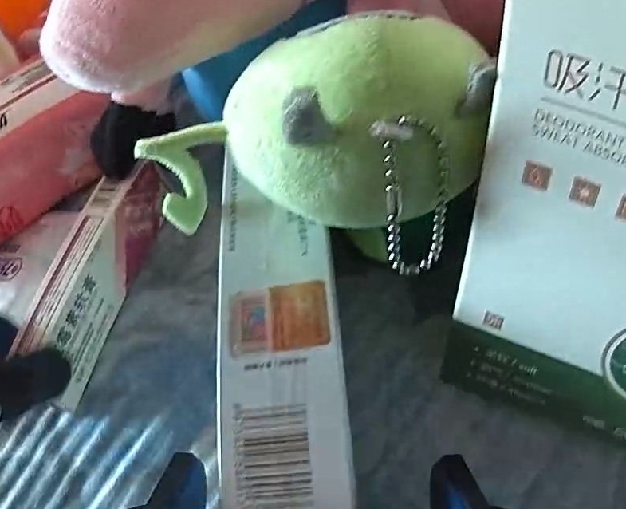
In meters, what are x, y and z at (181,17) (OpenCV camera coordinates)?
(-0.031, -0.057, 0.105)

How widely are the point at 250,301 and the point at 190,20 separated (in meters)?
0.074

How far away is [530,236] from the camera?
0.309 ft

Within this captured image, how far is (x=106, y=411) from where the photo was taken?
5.97 inches

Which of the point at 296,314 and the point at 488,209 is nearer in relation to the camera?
the point at 488,209

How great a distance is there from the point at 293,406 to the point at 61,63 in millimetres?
104

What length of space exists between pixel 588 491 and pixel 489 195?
9.4cm

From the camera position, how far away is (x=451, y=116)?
93mm

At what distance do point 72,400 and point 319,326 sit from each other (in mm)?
96

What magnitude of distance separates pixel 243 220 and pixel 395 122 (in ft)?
0.218

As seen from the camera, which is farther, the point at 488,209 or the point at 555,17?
the point at 488,209

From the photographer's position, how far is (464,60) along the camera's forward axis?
9.2 cm

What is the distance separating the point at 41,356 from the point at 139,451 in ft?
0.144

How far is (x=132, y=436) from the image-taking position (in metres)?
0.145

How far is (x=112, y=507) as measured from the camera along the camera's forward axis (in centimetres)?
13.2

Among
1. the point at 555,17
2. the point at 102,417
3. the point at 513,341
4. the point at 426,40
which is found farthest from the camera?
the point at 102,417

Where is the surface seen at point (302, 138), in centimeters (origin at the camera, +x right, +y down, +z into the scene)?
(-0.2, -2.3, 9.6)

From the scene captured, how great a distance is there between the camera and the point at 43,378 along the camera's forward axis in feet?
0.435

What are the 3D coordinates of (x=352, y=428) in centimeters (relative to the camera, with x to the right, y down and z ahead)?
(1.2, 5.1, 13.8)

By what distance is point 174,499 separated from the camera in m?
0.093

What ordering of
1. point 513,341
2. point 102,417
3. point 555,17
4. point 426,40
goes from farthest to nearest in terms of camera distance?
point 102,417
point 513,341
point 426,40
point 555,17

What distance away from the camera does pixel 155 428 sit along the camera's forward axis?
0.478 feet

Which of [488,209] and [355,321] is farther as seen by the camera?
[355,321]
